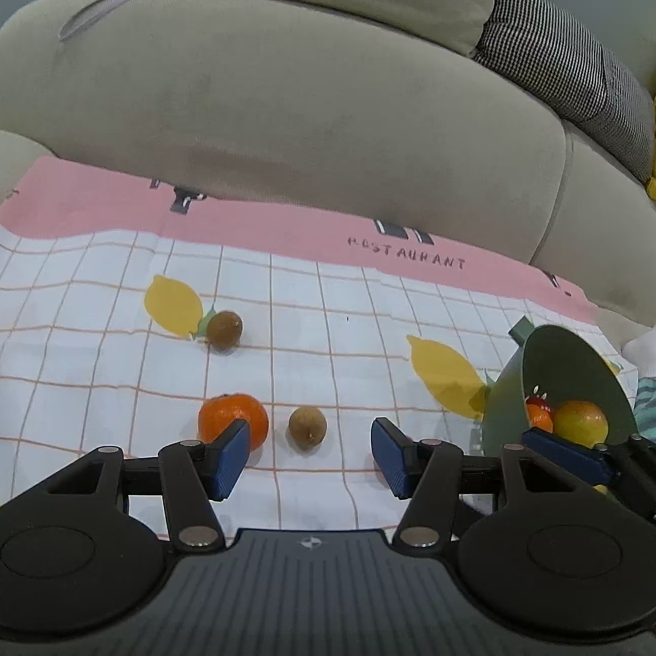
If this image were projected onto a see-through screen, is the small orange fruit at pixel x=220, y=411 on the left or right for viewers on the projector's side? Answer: left
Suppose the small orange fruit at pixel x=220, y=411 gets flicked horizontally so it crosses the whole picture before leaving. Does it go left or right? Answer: right
